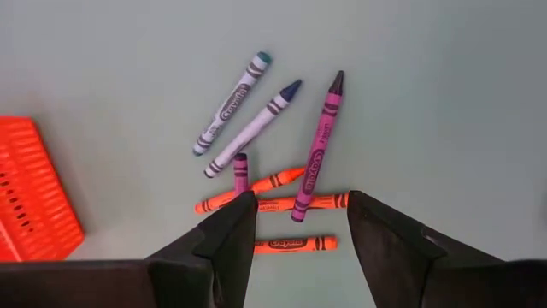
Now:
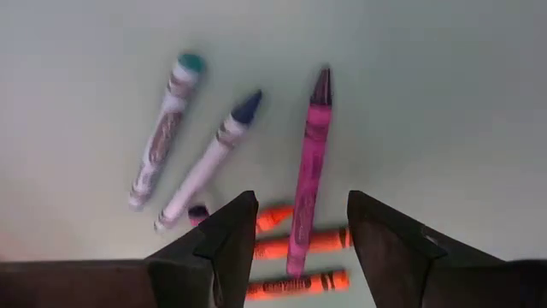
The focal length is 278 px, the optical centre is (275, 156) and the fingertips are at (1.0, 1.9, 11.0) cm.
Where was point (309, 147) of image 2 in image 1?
[324, 120]
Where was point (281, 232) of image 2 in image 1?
[292, 192]
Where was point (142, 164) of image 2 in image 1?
[213, 118]
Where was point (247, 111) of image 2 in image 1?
[290, 92]
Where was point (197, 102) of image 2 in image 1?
[261, 81]
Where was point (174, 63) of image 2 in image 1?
[254, 55]
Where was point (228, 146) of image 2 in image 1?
[273, 113]
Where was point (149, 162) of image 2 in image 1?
[219, 117]
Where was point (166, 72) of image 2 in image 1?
[248, 60]
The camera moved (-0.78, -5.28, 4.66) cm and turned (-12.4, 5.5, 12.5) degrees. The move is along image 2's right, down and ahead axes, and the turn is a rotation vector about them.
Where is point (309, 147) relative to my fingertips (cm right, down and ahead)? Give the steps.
Same point in image 1: (324, 120)
Lens distortion: small
With the camera's turn undone = (324, 120) rotated by (12.4, -5.5, -12.5) degrees = (283, 50)
Shift in y = 50 - 147 = -97 px
Pixels from centre = 50 - 156 = -106 px
Depth = (focal length * move down - pixels from centre * move ahead) / shift = (278 * (-5.28) - (-106) * 4.66) / (-97) = (-1467.84 - (-493.96)) / (-97) = -973.88 / (-97) = 10.0 cm
Right of the camera = (x - centre x) * depth / focal length = (309 - 275) * 10.0 / 278 = 1.2 cm
Down from the camera = (y - centre y) * depth / focal length = (147 - 156) * 10.0 / 278 = -0.3 cm
From the fingertips = (right, down, depth) - fingertips = (1.2, -0.3, 10.0) - (1.0, 1.9, 11.0) = (0.2, -2.2, -1.0) cm
Between the fingers? no
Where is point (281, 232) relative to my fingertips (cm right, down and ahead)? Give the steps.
Same point in image 1: (292, 192)
Lens distortion: small
With the camera's turn undone = (292, 192) rotated by (12.4, -5.5, -12.5) degrees = (266, 130)
Shift in y = 130 - 232 = -102 px
Pixels from centre = 130 - 156 = -26 px
Depth = (focal length * move down - pixels from centre * move ahead) / shift = (278 * (-5.28) - (-26) * 4.66) / (-102) = (-1467.84 - (-121.16)) / (-102) = -1346.68 / (-102) = 13.2 cm
Right of the camera = (x - centre x) * depth / focal length = (281 - 275) * 13.2 / 278 = 0.3 cm
Down from the camera = (y - centre y) * depth / focal length = (232 - 156) * 13.2 / 278 = 3.6 cm
From the fingertips = (right, down, depth) - fingertips = (0.3, 3.6, 13.2) - (1.0, 1.9, 11.0) = (-0.7, 1.7, 2.2) cm
Between the fingers? no
